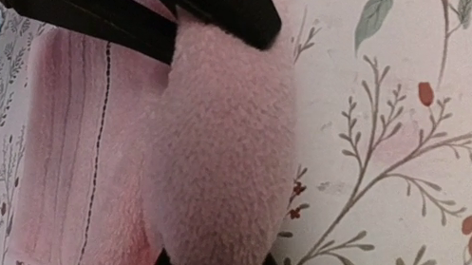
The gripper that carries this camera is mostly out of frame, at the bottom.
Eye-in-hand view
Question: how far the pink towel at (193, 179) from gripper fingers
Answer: 0.033 meters.

